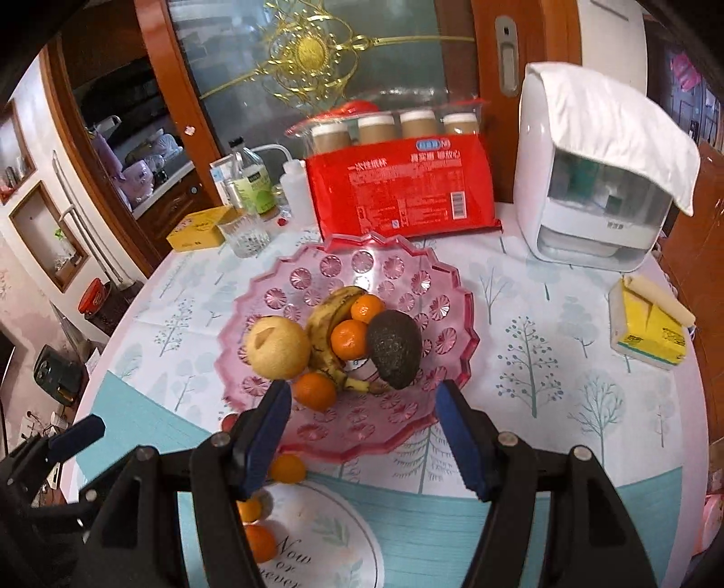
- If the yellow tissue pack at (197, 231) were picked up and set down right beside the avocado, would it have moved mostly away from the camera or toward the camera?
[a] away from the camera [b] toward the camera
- [b] toward the camera
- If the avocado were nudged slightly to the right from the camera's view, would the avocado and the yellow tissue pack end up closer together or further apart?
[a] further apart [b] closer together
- [a] further apart
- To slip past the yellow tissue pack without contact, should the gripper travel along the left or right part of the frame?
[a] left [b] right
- [b] right
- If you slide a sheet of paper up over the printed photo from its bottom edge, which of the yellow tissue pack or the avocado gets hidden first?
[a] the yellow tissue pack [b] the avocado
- [b] the avocado
